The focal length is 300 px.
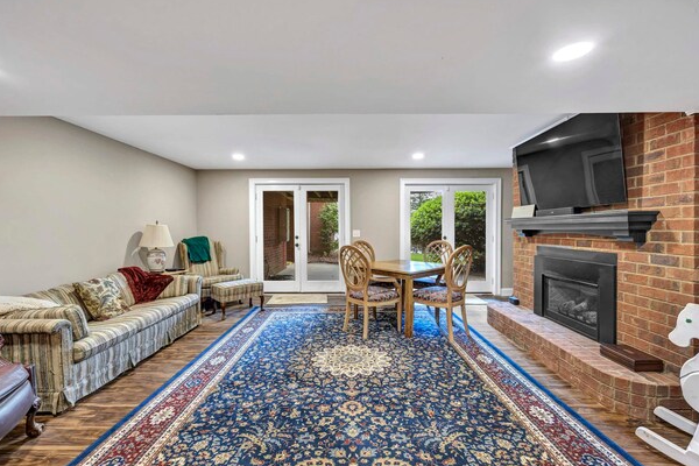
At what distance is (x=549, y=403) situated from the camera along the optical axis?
6.60ft

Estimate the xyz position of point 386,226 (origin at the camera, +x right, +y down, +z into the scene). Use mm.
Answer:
(654, -113, 5272)

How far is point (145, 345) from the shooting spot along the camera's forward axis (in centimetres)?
267

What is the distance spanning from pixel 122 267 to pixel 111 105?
2.21 m

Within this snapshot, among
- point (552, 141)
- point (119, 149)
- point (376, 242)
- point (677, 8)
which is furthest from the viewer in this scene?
point (376, 242)

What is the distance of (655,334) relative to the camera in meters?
2.06

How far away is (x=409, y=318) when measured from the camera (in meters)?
3.24

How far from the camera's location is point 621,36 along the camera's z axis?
125 cm

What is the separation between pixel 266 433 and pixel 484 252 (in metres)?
4.60

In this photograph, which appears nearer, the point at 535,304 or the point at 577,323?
the point at 577,323

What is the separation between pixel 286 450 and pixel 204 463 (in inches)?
16.2

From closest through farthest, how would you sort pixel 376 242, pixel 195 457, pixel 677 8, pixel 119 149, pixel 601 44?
pixel 677 8
pixel 601 44
pixel 195 457
pixel 119 149
pixel 376 242

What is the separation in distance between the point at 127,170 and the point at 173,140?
77 cm

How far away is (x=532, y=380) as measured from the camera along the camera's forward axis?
2301 millimetres

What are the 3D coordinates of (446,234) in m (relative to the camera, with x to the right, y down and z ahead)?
(1.71, 0.03, 5.20)

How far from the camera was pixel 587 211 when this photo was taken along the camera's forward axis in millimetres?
2711

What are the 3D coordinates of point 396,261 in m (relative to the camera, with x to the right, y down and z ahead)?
(0.68, 0.41, 4.24)

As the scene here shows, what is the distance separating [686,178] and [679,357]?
1150mm

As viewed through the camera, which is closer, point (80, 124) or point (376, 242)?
point (80, 124)

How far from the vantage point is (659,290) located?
2.05 meters

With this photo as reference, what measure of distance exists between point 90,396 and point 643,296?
4.06 meters

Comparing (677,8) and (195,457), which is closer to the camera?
(677,8)

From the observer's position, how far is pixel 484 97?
1.89 m
